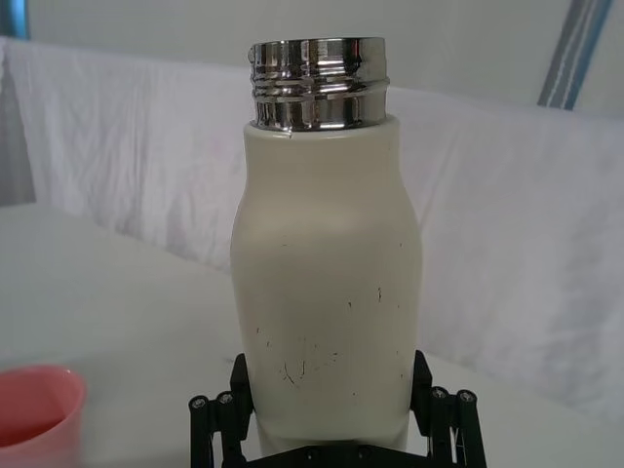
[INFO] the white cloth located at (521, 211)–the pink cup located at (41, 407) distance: 0.498 m.
